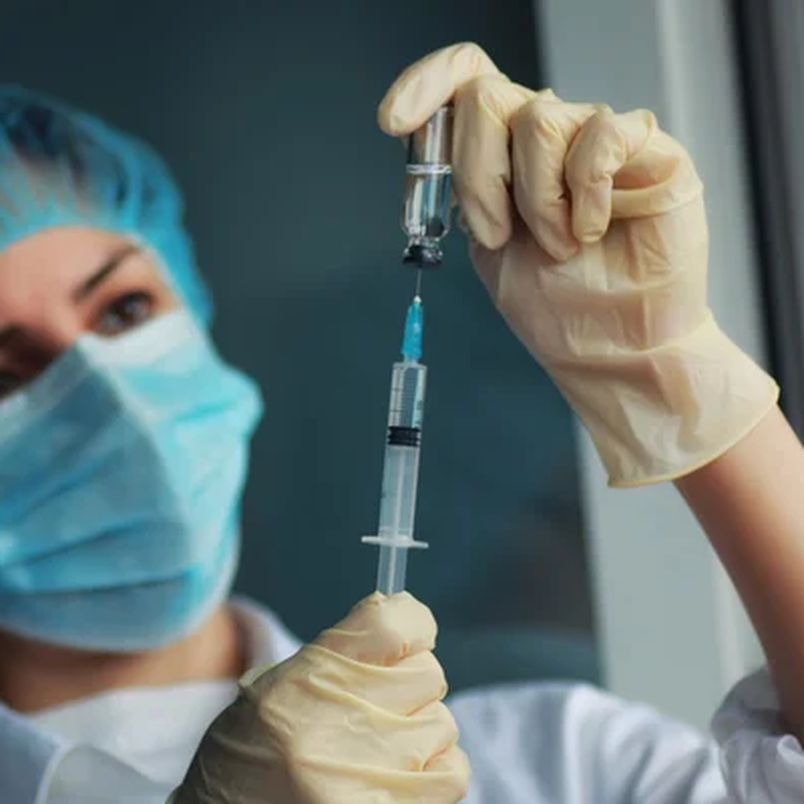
Looking through the camera, the blue face mask is about 0.85 m away.
Measured in 3D, the distance from the blue face mask located at [101, 493] to the latex glove located at [591, 262] is 0.30 m.
A straight line from the syringe located at [403, 459] to the spot at [330, 191] would be 0.36 m long.
The distance between the camera and the syringe comes out to 0.63 m.
From the viewpoint of this photo, the latex glove located at [591, 262] is 0.65 m away.
From where the picture was taken, the spot at [29, 411] is about 0.85 m away.
Measured in 3D, the distance from the spot at [650, 95] to the spot at [583, 73] is 0.04 m.
The distance from the camera to the spot at [583, 73] is 0.91 m.
